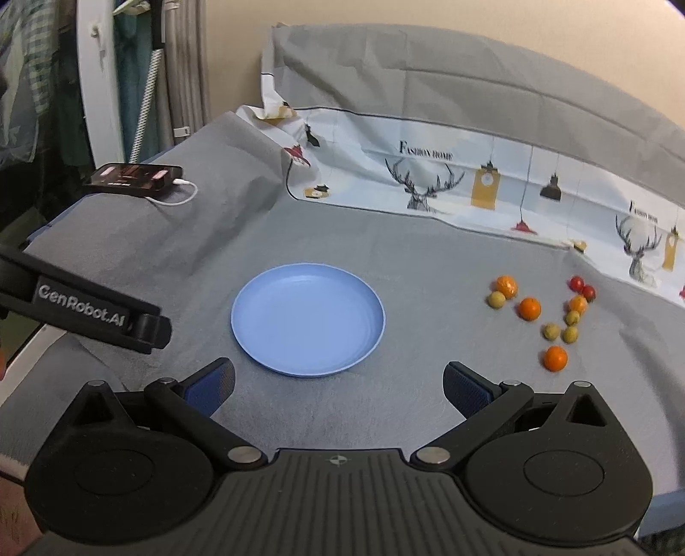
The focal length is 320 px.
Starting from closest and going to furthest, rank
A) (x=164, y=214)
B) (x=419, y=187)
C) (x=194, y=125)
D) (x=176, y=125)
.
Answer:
(x=164, y=214), (x=419, y=187), (x=176, y=125), (x=194, y=125)

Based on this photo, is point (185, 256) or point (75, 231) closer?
point (75, 231)

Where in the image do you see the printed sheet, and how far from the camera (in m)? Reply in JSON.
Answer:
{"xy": [471, 188], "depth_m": 0.686}

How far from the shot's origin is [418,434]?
31.2cm

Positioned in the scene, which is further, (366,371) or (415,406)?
(366,371)

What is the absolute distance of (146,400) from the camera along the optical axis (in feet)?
0.261

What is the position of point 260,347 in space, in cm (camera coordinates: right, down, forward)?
(-9.8, 7.3, 38.2)

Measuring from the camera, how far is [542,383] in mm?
357

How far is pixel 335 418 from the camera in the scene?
1.068 feet

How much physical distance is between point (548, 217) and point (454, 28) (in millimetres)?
556

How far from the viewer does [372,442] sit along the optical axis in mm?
305

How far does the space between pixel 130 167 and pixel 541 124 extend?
2.674 ft

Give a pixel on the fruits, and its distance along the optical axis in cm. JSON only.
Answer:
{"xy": [551, 331], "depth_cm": 41.1}

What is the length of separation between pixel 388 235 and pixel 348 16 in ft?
2.212

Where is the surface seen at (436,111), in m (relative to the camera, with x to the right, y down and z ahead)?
(0.217, -0.397, 0.623)

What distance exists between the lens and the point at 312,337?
15.77 inches

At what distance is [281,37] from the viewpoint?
2.070ft

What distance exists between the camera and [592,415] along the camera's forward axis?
2.55 inches

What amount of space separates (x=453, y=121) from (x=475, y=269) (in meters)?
0.353
